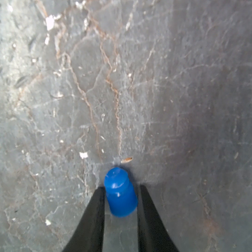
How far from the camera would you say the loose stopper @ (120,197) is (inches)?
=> 3.4 in
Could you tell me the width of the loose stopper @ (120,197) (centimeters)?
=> 1.7 cm
